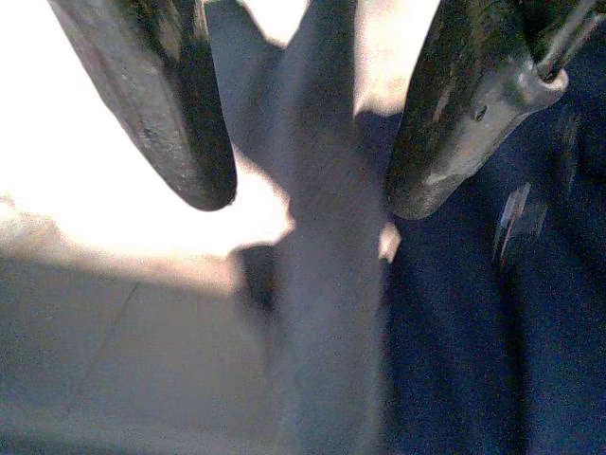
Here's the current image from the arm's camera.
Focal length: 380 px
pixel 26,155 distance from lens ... 35.7 inches
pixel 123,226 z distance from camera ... 39.6 inches
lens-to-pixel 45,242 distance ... 42.0 inches
